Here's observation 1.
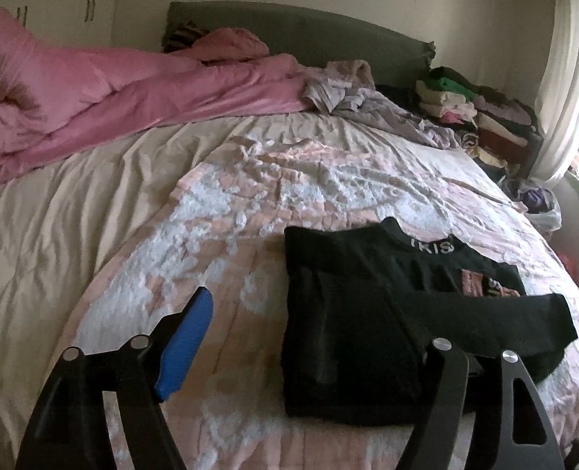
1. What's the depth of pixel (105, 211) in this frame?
29.8 cm
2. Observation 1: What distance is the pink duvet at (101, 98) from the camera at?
45.6 cm
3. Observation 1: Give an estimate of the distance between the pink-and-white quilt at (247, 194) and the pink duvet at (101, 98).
50.5 cm
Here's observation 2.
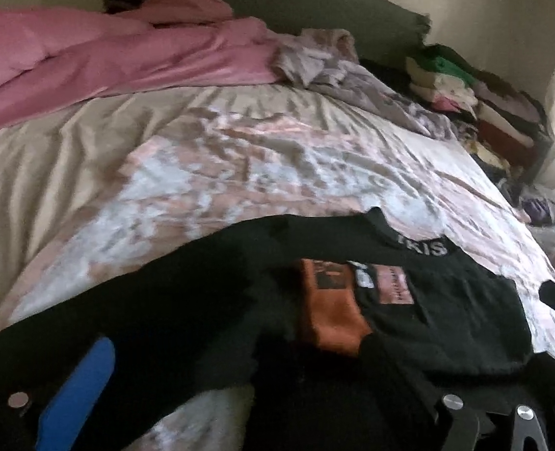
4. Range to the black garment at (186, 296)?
21.0 cm
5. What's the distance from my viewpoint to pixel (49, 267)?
19.8 cm
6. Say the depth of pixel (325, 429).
16.0 cm
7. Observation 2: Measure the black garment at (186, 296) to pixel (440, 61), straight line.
189.7 cm
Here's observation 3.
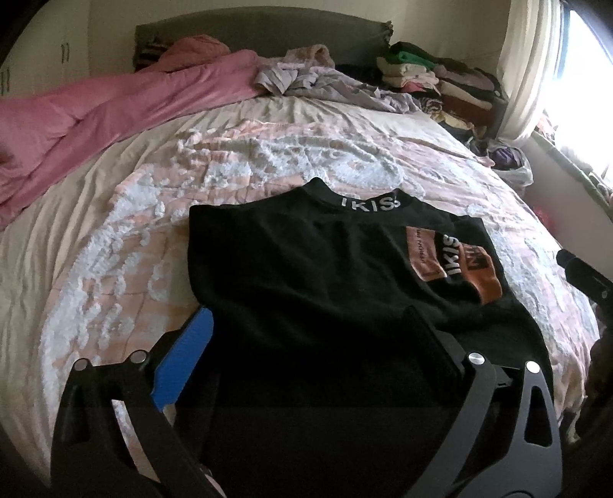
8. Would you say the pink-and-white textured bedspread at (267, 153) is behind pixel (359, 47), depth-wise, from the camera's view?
nope
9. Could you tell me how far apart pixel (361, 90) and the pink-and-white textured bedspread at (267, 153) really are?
71.2 cm
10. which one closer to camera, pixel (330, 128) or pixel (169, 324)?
pixel (169, 324)
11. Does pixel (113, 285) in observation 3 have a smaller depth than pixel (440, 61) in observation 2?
yep
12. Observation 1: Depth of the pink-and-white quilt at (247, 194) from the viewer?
38.5 cm
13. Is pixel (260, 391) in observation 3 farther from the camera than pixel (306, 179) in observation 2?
nope
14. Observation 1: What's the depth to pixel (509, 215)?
55.0 cm
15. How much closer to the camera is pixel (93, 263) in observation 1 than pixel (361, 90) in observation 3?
58.3 cm
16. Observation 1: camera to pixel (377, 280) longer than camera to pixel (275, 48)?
nope
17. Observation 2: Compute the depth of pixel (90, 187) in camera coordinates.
29.5 cm
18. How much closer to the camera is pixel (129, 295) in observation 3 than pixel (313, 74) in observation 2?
72.1 cm
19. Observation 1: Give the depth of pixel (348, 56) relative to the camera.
149.6 cm
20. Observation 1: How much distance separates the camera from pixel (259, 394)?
17.1 cm
